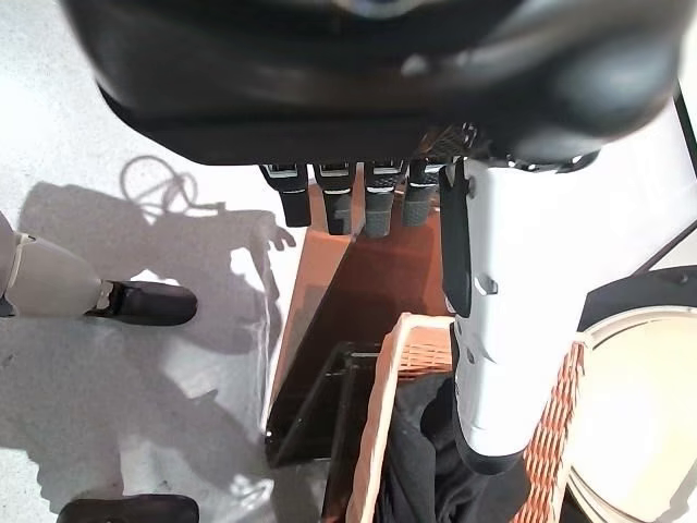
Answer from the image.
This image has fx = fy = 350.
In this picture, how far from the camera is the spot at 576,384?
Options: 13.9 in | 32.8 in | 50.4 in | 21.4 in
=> 13.9 in
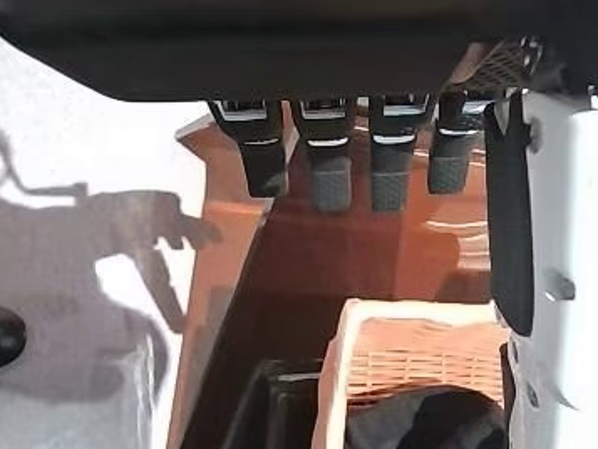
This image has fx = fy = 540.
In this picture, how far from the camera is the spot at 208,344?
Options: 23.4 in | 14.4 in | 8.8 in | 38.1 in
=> 23.4 in
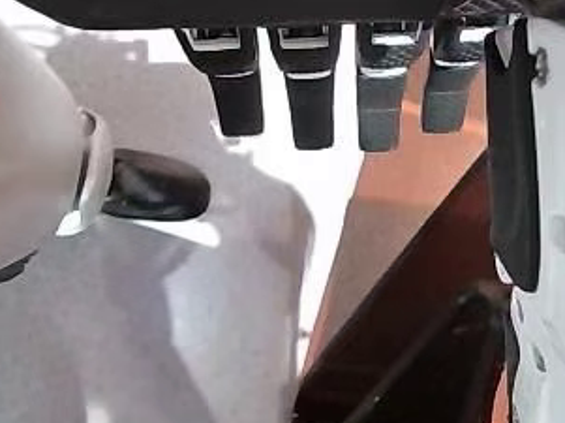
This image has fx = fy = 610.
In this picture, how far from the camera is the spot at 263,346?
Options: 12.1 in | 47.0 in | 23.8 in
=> 23.8 in
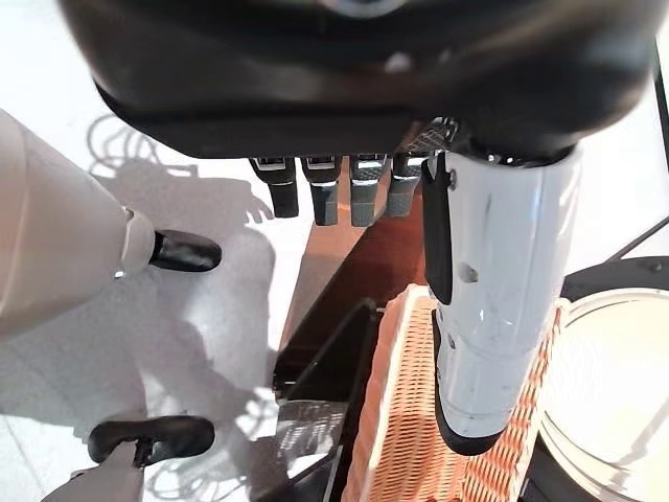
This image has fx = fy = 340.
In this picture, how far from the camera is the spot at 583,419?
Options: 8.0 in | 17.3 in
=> 17.3 in
